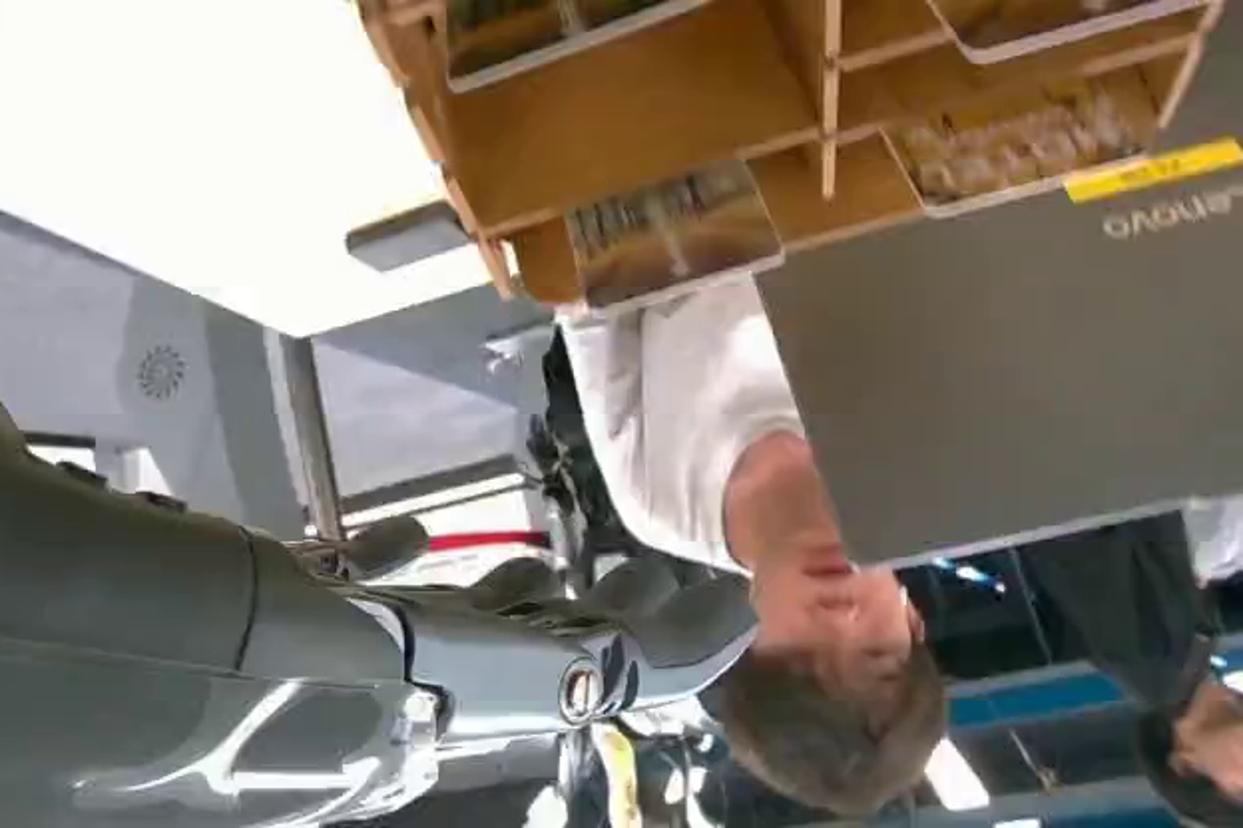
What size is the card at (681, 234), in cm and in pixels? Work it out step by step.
True span ≈ 5.4 cm
Endpoints: (578, 267), (766, 207)
Apparent span = √((766 − 578)² + (267 − 207)²) = 197 px
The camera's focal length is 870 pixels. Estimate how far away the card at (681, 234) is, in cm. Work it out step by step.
Distance = focal length × true span ÷ apparent span = 870 × 5.4 ÷ 197 = 23.8 cm
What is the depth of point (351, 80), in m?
0.38
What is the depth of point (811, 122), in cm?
23.6
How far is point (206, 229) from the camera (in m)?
0.48
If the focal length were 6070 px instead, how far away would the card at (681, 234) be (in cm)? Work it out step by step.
Distance = focal length × true span ÷ apparent span = 6070 × 5.4 ÷ 197 = 166.4 cm
